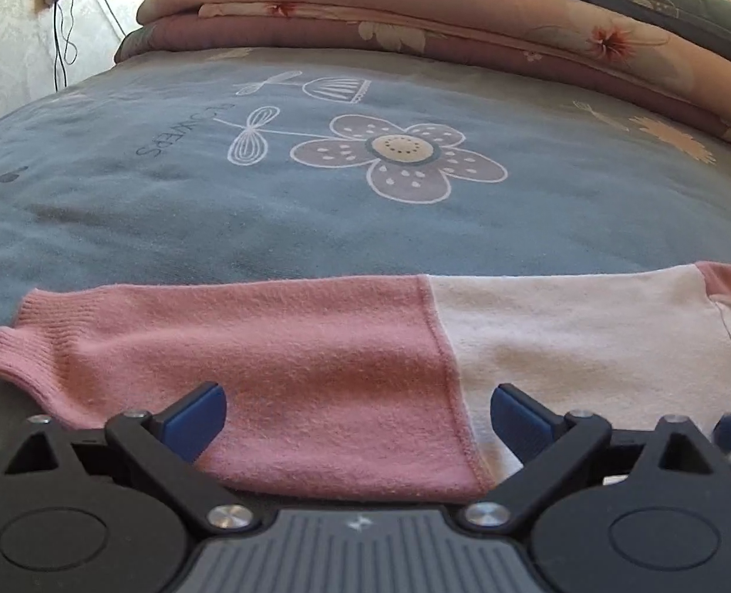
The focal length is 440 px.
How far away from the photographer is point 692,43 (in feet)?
1.737

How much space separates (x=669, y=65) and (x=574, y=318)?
67.4cm

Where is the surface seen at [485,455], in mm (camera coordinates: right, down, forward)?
(42, 56, 143)

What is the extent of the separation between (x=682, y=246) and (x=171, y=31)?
1019 mm

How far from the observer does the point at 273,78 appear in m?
0.525

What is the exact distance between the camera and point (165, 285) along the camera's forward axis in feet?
0.695

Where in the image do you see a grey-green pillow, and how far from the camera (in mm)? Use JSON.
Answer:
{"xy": [657, 1], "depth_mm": 535}

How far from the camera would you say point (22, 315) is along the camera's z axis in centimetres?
18.0

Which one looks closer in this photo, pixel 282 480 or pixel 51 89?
pixel 282 480

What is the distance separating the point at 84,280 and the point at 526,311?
0.790 ft

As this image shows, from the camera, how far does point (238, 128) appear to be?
381 millimetres

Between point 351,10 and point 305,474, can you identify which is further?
point 351,10

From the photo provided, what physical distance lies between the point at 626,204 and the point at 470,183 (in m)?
0.139

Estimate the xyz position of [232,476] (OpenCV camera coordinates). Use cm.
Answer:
(-4.5, 6.2, 13.6)

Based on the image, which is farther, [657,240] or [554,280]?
[657,240]

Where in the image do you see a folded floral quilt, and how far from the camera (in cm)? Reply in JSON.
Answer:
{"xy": [423, 19], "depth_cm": 67.5}

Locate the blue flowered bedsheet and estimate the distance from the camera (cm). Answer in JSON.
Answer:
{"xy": [305, 212], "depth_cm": 27.3}

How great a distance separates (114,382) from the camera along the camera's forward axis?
6.27 inches

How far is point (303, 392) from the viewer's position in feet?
0.545

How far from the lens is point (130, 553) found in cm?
4.6

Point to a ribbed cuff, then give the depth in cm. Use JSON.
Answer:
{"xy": [12, 353], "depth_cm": 15.4}
